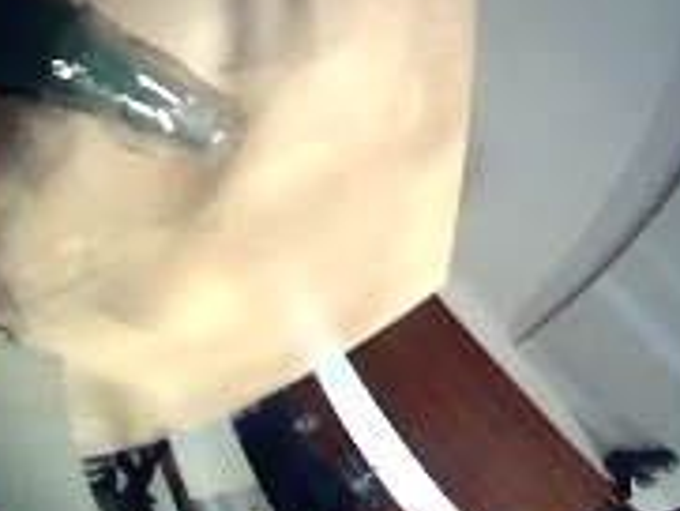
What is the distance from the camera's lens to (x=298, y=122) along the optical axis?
0.08 meters

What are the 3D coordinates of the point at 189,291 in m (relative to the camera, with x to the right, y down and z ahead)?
(-0.064, 0.018, 0.117)

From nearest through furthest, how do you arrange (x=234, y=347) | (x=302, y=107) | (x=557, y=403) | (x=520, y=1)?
(x=302, y=107)
(x=234, y=347)
(x=520, y=1)
(x=557, y=403)

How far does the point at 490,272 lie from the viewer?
1116mm

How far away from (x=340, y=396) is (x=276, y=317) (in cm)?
145.0

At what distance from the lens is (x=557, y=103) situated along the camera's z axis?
422mm

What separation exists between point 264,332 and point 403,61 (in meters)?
0.16

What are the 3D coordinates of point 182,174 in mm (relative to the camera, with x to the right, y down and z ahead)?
(-48, -22, 77)

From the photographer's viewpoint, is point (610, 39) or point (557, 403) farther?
point (557, 403)

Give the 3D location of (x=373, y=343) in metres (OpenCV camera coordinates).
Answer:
(0.182, 0.503, 1.605)

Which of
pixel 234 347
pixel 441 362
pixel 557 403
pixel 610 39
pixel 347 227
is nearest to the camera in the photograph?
pixel 347 227

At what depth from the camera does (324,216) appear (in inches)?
4.77

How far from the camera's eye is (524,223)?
761mm

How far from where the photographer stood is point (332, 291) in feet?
0.57

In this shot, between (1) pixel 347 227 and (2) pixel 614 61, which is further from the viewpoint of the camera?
(2) pixel 614 61

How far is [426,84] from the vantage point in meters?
0.09

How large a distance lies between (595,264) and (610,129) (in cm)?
39.5

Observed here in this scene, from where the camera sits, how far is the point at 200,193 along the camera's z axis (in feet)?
0.28

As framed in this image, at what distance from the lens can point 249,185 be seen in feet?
0.30

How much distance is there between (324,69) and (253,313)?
125mm

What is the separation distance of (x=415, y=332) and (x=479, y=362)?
379 mm

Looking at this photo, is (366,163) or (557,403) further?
(557,403)

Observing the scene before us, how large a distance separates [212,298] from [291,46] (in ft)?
0.36
